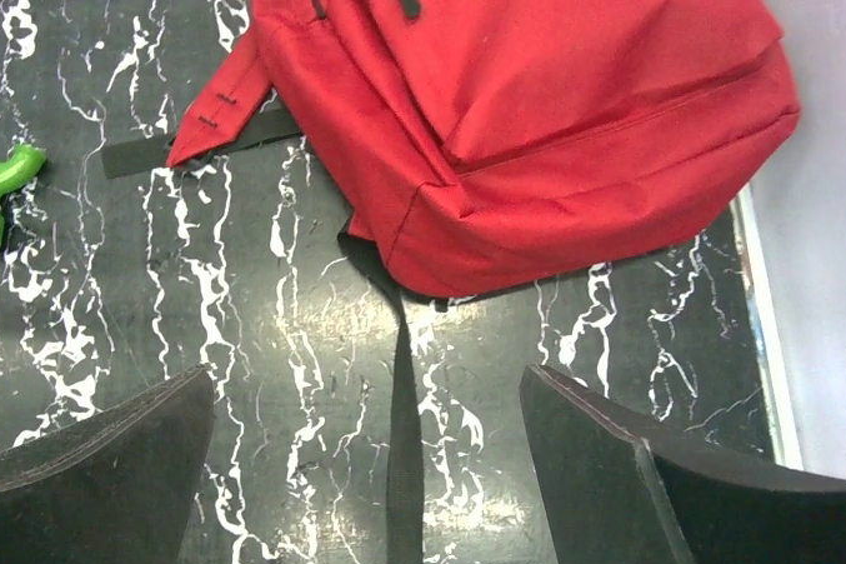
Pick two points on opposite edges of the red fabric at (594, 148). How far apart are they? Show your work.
Physical size ≈ 30.2 cm
Edges: (314, 148), (775, 148)
Apparent size = 775 - 314 = 461 px
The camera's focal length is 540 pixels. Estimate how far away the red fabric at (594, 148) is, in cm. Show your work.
Distance from the camera = focal length · physical size / apparent size = 540 · 30.2 / 461 = 35.4 cm
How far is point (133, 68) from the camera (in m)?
0.414
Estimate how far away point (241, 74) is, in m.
0.409
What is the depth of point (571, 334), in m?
0.393
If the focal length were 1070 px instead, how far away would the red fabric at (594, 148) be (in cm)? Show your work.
Distance from the camera = focal length · physical size / apparent size = 1070 · 30.2 / 461 = 70.1 cm
